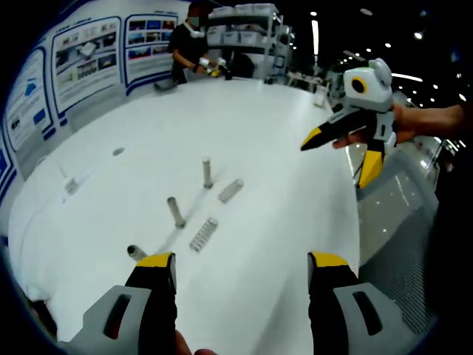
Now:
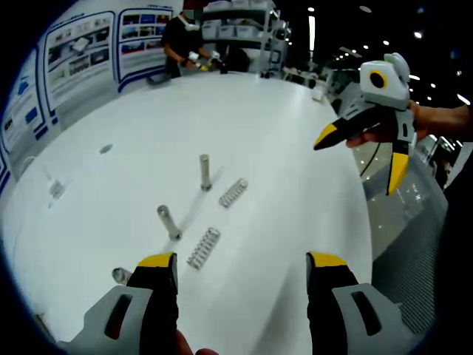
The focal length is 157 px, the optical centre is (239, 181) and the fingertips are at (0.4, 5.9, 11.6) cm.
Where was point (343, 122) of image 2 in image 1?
[328, 125]
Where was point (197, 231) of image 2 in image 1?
[199, 221]
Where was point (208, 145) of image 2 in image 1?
[211, 149]
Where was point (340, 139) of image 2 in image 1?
[325, 141]
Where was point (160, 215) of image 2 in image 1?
[169, 205]
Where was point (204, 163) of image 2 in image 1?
[206, 165]
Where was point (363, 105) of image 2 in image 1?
[349, 109]
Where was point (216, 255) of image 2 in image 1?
[214, 242]
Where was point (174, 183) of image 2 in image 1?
[181, 182]
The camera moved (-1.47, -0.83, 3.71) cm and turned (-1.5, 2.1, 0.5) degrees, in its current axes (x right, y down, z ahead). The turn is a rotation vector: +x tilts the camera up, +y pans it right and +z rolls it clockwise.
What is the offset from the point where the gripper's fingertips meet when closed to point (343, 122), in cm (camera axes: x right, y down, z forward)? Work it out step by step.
In image 1: (328, 125)
Lens distortion: too large to triangulate
Estimated depth ≈ 17.8 cm
Right of the camera ≈ 15.0 cm
Down from the camera ≈ -8.5 cm
Offset = (right, down, depth) - fingertips = (15.0, -8.5, 17.8) - (0.4, 5.9, 11.6) = (14.6, -14.4, 6.2) cm
Between the fingers? no
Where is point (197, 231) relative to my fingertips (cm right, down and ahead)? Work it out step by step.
In image 1: (199, 221)
Lens distortion: small
Without the rotation = (199, 221) rotated by (1.5, -2.1, -0.5) degrees = (193, 217)
Shift in y = 217 - 231 = -14 px
Pixels from centre = 217 - 181 = 36 px
Depth = (focal length · move down - pixels from centre · move ahead) / shift = (157 · (-0.83) - 36 · 3.71) / (-14) = (-130.31 - 133.56) / (-14) = -263.87 / (-14) = 18.8 cm
Right of the camera ≈ -5.3 cm
Down from the camera ≈ 6.5 cm
Offset = (right, down, depth) - fingertips = (-5.3, 6.5, 18.8) - (0.4, 5.9, 11.6) = (-5.7, 0.6, 7.2) cm
Between the fingers? no
